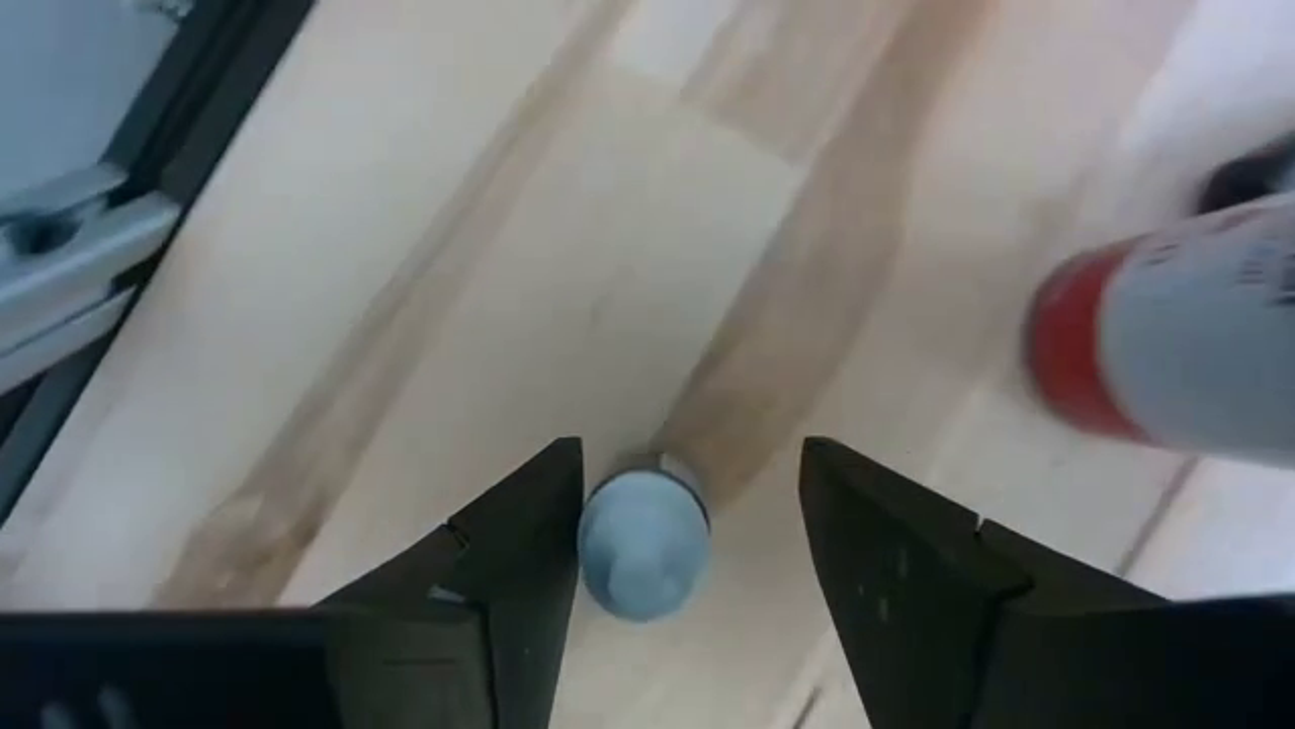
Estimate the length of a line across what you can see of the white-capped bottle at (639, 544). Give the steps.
Physical size ~ 1.8 cm
Edges: (581, 572), (708, 513)
Apparent size = sqrt((708 - 581)**2 + (572 - 513)**2) = 140 px
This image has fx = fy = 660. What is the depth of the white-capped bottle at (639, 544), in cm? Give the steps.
Depth = focal length * physical size / apparent size = 660 * 1.8 / 140 = 8.5 cm
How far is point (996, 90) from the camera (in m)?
0.12
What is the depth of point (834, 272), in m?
0.12
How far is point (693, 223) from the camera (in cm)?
11.9
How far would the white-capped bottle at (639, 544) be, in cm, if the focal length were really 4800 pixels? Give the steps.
Depth = focal length * physical size / apparent size = 4800 * 1.8 / 140 = 61.7 cm
